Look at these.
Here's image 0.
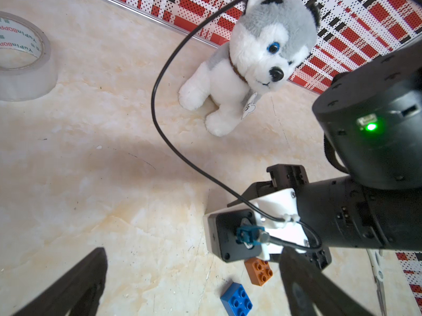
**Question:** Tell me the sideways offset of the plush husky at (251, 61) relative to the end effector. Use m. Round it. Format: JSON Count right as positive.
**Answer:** {"right_m": 0.08}

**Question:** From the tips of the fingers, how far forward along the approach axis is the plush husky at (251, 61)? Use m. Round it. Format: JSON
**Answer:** {"result_m": 0.22}

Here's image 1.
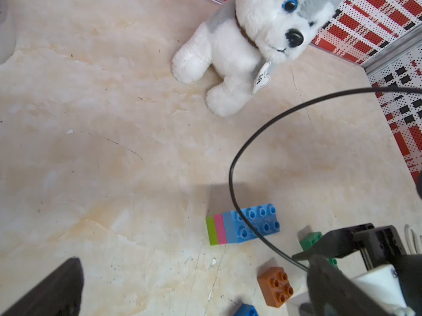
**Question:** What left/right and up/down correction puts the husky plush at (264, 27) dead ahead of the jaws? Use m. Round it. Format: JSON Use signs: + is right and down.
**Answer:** {"right_m": 0.08, "down_m": -0.07}

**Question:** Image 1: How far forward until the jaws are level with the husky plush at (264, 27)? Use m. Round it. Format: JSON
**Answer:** {"result_m": 0.22}

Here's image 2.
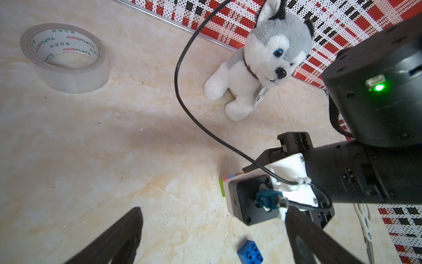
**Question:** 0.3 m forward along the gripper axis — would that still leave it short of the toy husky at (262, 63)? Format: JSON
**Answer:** {"result": false}

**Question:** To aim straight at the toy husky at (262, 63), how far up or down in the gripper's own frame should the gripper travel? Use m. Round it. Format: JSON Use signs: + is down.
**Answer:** {"down_m": -0.07}

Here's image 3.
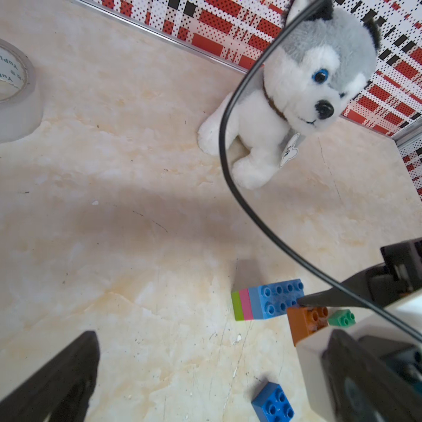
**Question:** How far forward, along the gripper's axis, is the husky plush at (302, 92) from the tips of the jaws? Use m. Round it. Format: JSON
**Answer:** {"result_m": 0.21}

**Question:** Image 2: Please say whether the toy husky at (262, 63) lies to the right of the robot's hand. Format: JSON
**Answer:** {"result": true}

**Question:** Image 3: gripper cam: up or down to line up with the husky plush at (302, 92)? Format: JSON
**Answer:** {"result": "up"}

